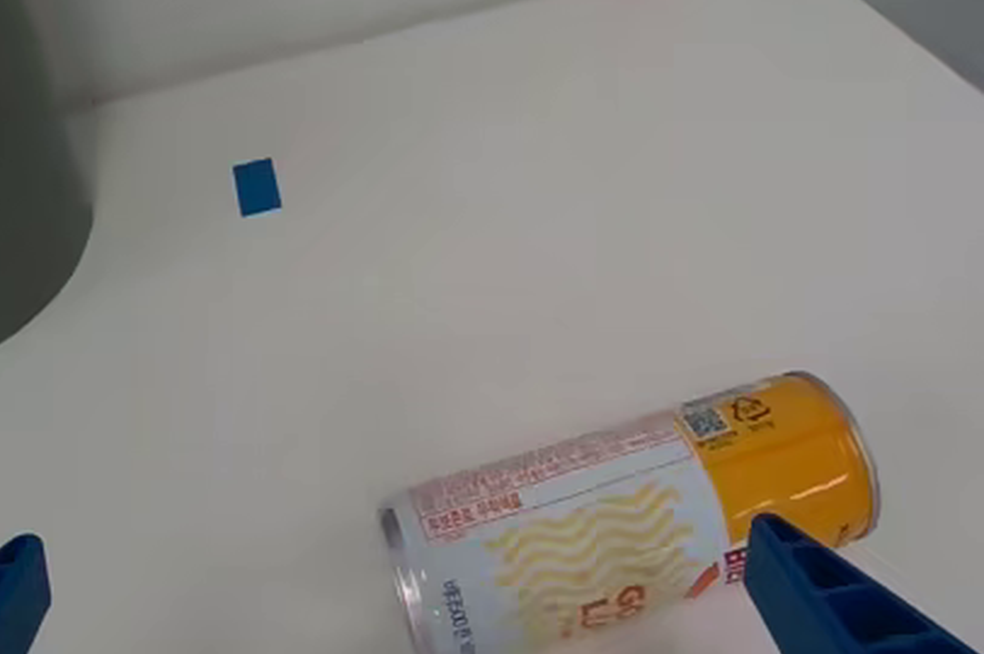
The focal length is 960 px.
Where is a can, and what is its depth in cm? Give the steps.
Location: (633, 526)
Edge pixels: (399, 594), (865, 444)
Size in the image = sqrt((865 - 399)**2 + (594 - 444)**2) = 490 px
Actual size ~ 13.3 cm
Depth = focal length * actual size / size in the image = 960 * 13.3 / 490 = 26.1 cm
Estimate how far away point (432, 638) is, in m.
0.244
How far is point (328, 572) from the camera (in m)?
0.300
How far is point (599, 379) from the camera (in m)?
0.343
